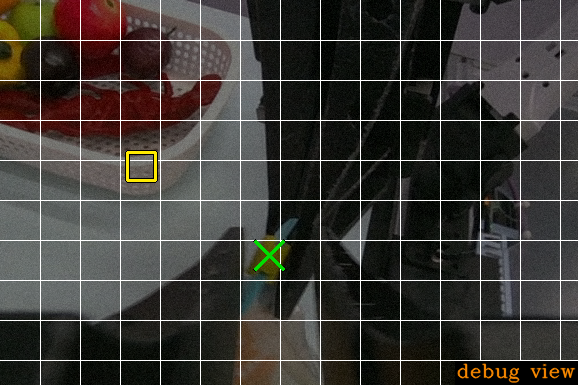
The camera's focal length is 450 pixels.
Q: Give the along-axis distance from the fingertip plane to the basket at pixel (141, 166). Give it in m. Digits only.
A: 0.189
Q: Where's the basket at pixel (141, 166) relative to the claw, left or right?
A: left
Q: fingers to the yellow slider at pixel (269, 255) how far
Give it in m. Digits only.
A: 0.006
